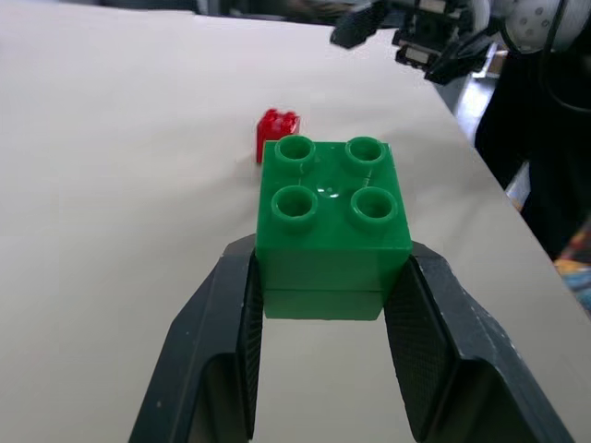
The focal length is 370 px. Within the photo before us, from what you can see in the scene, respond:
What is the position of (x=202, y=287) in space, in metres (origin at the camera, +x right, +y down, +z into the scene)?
(-0.018, 0.013, 0.071)

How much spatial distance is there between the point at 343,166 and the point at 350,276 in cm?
2.8

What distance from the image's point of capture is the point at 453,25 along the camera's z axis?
290 millimetres

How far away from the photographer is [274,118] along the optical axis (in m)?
0.309

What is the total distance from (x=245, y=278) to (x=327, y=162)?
0.038 m

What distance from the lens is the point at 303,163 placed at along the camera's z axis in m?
0.088

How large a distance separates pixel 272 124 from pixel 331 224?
0.241m

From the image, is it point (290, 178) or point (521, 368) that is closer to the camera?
point (521, 368)

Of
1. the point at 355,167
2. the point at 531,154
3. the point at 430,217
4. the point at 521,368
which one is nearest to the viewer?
the point at 521,368

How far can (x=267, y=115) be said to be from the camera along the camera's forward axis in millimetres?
311

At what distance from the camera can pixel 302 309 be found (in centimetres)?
9.8

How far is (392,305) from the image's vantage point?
0.293 feet

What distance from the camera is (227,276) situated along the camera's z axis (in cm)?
7.3

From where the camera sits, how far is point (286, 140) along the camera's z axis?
0.310ft

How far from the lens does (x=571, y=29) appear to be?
330 millimetres

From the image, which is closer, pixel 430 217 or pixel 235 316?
pixel 235 316

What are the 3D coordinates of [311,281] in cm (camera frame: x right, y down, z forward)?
(0.4, 1.4, 8.7)

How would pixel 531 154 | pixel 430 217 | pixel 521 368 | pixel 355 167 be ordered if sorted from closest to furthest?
pixel 521 368, pixel 355 167, pixel 430 217, pixel 531 154

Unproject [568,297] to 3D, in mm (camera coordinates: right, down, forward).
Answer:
(176, 48, 232)

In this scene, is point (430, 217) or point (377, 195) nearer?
point (377, 195)

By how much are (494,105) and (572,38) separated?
0.584m

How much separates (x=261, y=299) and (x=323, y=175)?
0.034 m

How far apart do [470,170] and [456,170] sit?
1.4 centimetres
